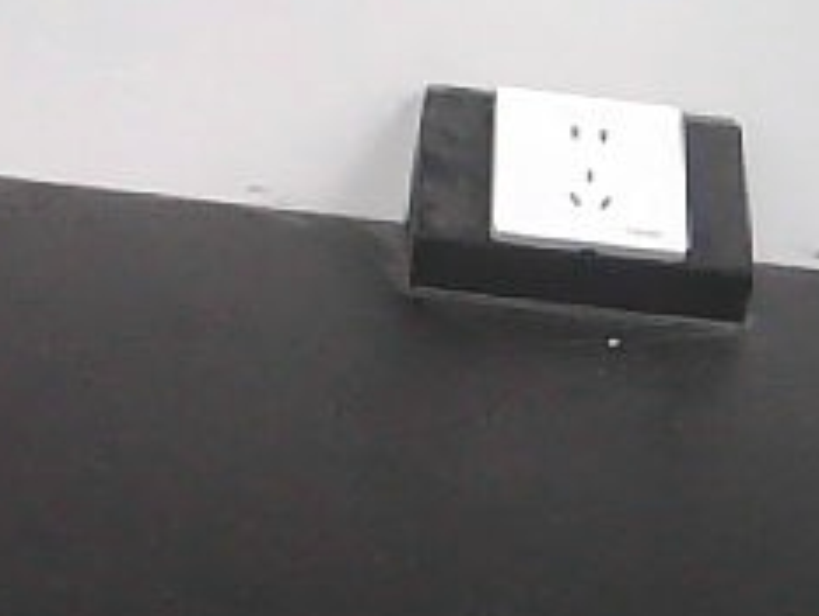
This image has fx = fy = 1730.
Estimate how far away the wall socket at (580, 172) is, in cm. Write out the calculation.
True span ≈ 8.8 cm
Edges: (490, 163), (689, 185)
Span in pixels = √((689 − 490)² + (185 − 163)²) = 200 px
Depth = focal length × true span ÷ span in pixels = 1730 × 8.8 ÷ 200 = 76.1 cm
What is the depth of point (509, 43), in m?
0.786
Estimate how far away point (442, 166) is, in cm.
75.8
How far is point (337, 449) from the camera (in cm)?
57.8
